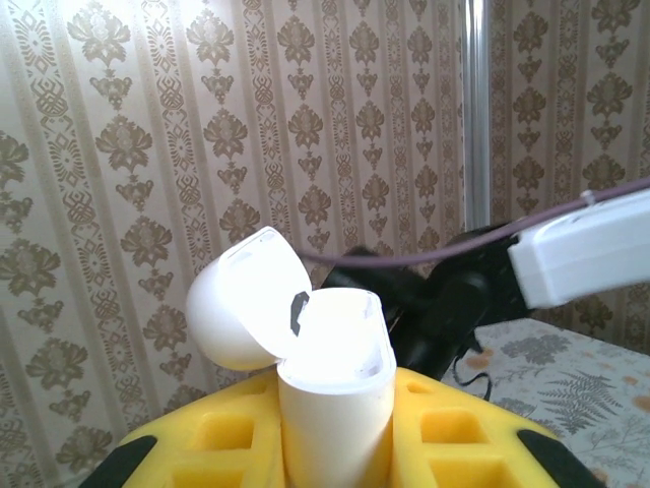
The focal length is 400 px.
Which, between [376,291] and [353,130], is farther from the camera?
[353,130]

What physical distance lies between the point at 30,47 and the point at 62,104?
0.065 metres

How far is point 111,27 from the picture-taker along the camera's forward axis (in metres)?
0.498

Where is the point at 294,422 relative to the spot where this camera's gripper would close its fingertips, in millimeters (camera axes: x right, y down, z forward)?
(-8, -5, -28)

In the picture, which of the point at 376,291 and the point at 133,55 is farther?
the point at 133,55

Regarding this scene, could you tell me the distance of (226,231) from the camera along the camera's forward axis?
0.625 m

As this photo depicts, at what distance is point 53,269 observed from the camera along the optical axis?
1.656 ft

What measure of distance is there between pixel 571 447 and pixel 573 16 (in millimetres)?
693

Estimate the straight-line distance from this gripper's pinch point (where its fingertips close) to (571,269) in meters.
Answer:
0.225

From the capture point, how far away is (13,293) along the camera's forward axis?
0.486m

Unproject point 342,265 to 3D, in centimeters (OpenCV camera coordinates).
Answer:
(1.2, 1.8, 33.4)

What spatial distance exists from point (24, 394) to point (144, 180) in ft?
1.044

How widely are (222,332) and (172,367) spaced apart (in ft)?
2.026

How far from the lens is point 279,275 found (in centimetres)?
9.1

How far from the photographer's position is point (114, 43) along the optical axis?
50.2 cm

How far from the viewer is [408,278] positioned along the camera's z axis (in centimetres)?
33.6

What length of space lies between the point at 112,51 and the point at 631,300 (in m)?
0.927

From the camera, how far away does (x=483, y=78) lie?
2.775 feet

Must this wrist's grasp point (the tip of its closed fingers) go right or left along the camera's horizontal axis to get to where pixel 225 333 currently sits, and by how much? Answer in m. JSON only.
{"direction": "left", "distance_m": 0.018}

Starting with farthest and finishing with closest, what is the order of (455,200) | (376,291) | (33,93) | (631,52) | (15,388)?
(455,200), (631,52), (15,388), (33,93), (376,291)

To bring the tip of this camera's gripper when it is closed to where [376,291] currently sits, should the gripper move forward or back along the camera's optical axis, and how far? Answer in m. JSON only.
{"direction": "forward", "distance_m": 0.233}

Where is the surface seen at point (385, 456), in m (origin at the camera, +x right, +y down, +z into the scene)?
(0.010, 0.037, 0.069)

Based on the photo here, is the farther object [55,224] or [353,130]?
[353,130]

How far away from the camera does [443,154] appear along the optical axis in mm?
869

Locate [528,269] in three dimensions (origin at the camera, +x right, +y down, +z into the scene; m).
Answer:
(0.134, 0.017, 0.264)

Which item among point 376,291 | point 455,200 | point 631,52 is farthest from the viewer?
point 455,200

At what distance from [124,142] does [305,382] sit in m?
0.558
